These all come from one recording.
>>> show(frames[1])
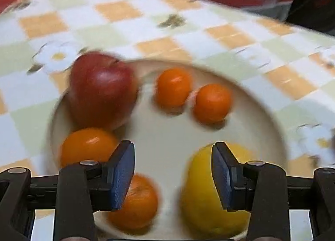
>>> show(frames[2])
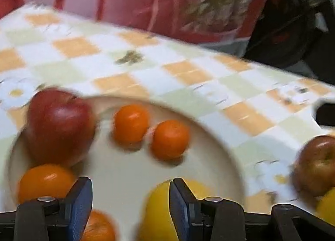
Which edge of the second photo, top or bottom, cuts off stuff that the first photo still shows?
Bottom.
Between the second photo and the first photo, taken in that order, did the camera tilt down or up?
Down.
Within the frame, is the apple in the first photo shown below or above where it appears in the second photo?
Above.
